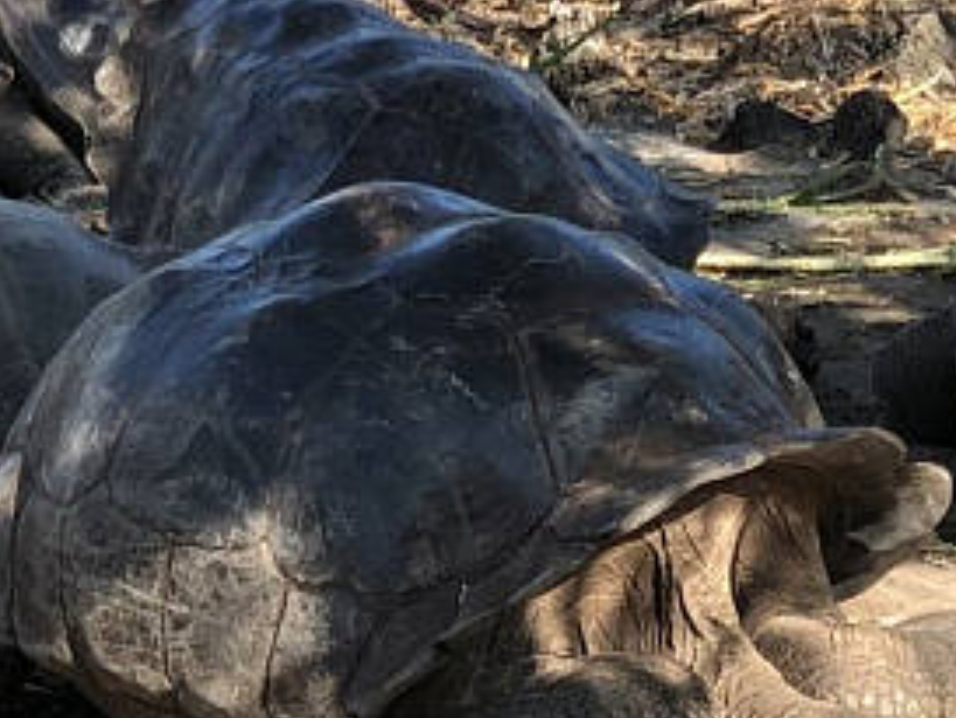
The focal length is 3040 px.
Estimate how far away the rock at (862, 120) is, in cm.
869.5
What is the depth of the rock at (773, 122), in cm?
900.0
